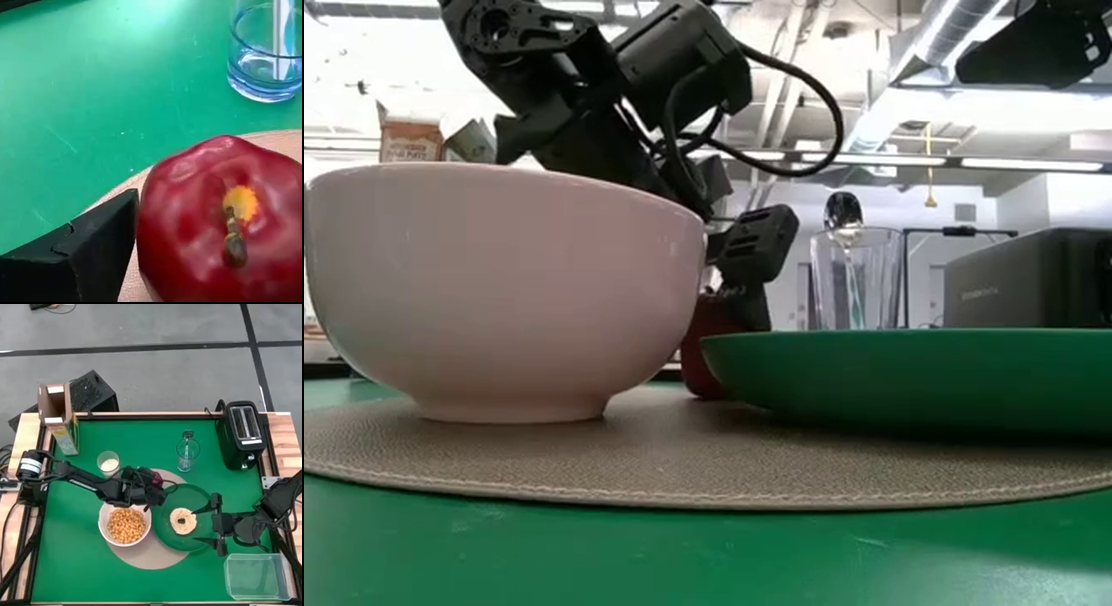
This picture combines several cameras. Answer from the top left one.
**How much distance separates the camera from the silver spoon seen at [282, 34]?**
It's about 158 millimetres away.

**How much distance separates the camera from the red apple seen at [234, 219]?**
It's about 72 millimetres away.

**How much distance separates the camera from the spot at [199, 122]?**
It's about 197 millimetres away.

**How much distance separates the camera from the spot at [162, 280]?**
It's about 78 millimetres away.

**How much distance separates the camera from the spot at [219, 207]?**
It's about 76 millimetres away.

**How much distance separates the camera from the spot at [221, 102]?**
It's about 206 millimetres away.

